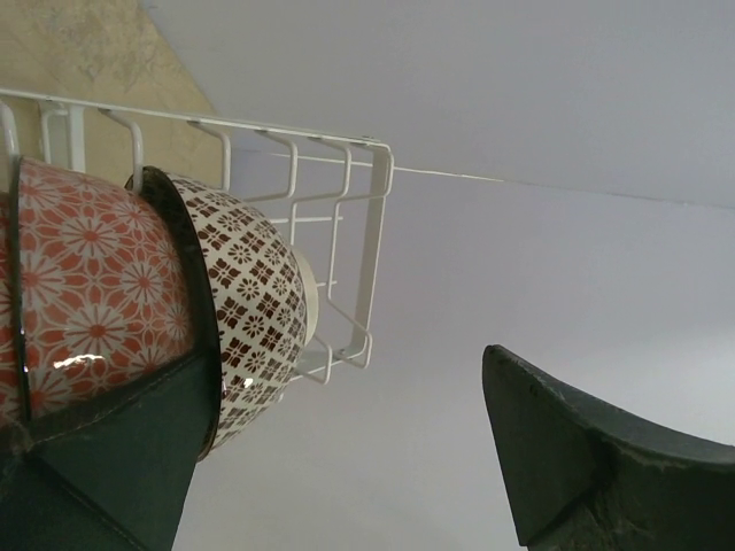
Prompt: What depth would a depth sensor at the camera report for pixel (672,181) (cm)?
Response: Its depth is about 55.1 cm.

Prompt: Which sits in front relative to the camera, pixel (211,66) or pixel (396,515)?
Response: Pixel (211,66) is closer to the camera.

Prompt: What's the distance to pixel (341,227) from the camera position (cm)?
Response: 60.2 cm, roughly.

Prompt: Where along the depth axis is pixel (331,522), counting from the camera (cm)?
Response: It's about 55.1 cm away.

